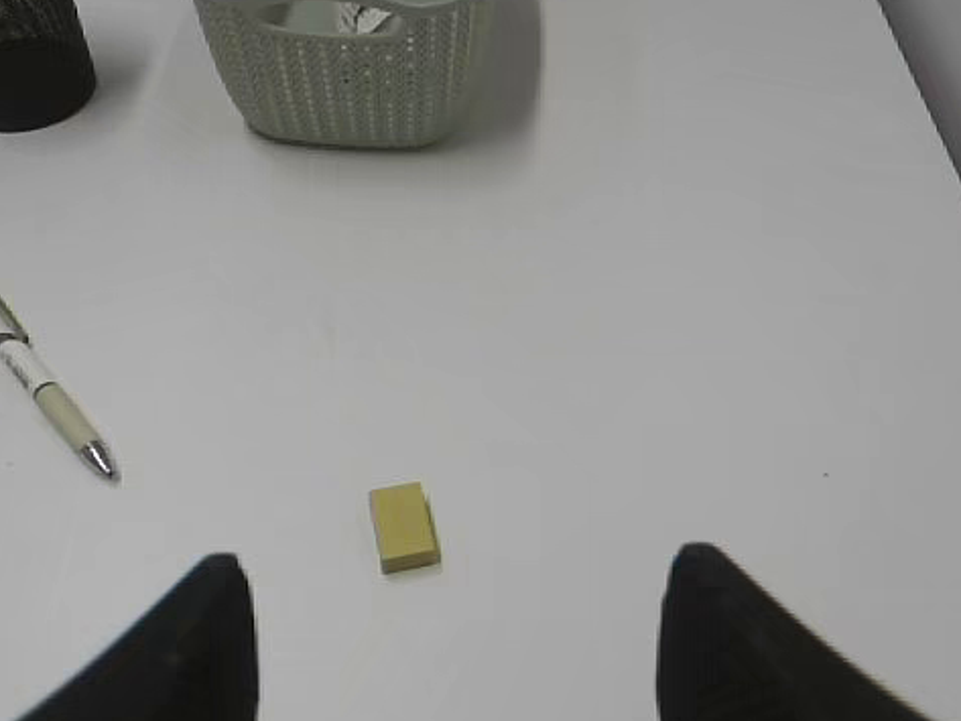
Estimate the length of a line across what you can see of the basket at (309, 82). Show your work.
Physical size ≈ 13.3 cm
Edge pixels: (214, 58), (482, 58)
Size in the image = 482 − 214 = 268 px
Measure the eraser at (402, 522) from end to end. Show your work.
Physical size ≈ 3.3 cm
Edge pixels: (395, 485), (412, 567)
Size in the image = √((412 − 395)² + (567 − 485)²) = 84 px
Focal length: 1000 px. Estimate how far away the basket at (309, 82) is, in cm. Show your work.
Depth = focal length × physical size / size in the image = 1000 × 13.3 / 268 = 49.6 cm
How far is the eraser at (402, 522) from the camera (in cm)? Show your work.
Depth = focal length × physical size / size in the image = 1000 × 3.3 / 84 = 39.3 cm
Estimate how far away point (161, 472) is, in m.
0.403
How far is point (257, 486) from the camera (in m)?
0.399
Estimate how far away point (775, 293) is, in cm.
47.0
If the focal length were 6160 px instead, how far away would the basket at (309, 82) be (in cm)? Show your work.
Depth = focal length × physical size / size in the image = 6160 × 13.3 / 268 = 305.7 cm
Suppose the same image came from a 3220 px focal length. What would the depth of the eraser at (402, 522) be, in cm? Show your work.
Depth = focal length × physical size / size in the image = 3220 × 3.3 / 84 = 126.5 cm
